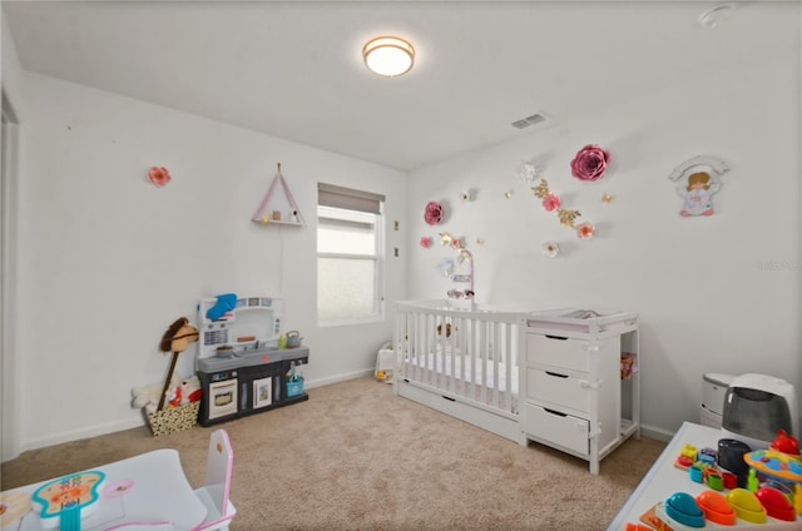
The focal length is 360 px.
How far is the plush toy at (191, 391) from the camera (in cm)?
258.0
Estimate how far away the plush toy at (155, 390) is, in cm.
248.2
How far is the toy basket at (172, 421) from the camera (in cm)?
243.6
